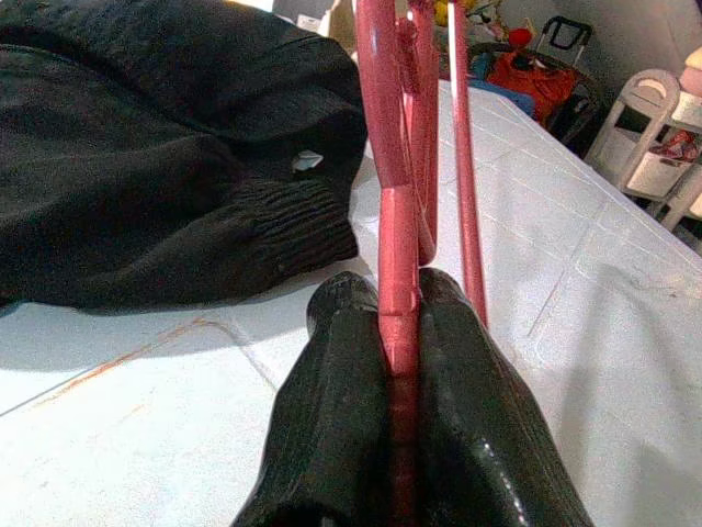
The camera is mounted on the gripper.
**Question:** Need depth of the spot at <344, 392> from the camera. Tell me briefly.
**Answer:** Looking through the camera, the spot at <344, 392> is about 59 millimeters away.

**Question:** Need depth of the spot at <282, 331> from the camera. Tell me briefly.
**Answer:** Looking through the camera, the spot at <282, 331> is about 172 millimeters away.

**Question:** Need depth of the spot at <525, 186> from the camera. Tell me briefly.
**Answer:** Looking through the camera, the spot at <525, 186> is about 403 millimeters away.

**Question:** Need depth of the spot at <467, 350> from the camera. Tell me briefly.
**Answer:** Looking through the camera, the spot at <467, 350> is about 64 millimeters away.

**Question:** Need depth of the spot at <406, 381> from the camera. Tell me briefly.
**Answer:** Looking through the camera, the spot at <406, 381> is about 67 millimeters away.

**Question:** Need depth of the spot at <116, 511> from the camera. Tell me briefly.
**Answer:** Looking through the camera, the spot at <116, 511> is about 113 millimeters away.

